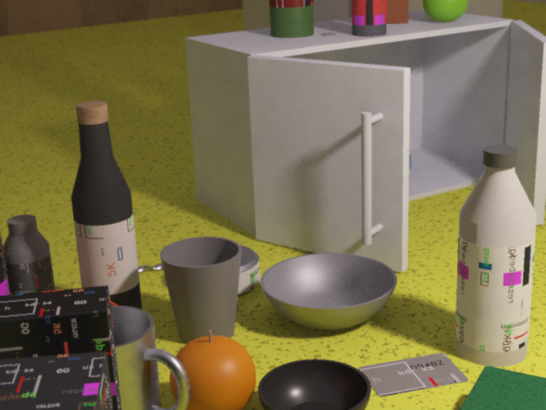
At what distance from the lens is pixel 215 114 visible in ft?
3.855

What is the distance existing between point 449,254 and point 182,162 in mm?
576

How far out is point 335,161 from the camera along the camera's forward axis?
1.014m

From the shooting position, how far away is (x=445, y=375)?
790 mm

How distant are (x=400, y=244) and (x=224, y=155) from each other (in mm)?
299

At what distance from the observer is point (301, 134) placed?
1032mm

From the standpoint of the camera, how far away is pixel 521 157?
119.5 centimetres

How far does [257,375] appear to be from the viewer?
2.638ft

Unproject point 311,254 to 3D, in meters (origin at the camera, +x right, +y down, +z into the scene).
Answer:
(0.043, 0.055, 0.962)

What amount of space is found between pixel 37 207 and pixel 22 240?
373 millimetres

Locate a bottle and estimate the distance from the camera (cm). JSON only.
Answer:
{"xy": [495, 265], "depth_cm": 77.0}

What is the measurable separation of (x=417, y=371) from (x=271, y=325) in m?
0.170

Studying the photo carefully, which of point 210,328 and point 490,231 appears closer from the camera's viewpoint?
point 490,231

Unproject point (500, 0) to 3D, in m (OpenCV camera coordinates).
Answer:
(0.586, -0.527, 2.249)

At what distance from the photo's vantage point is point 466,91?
53.53 inches

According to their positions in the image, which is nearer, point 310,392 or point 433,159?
point 310,392

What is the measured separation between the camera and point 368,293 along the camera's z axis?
930 millimetres

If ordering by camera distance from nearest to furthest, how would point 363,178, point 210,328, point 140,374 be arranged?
point 140,374 < point 210,328 < point 363,178
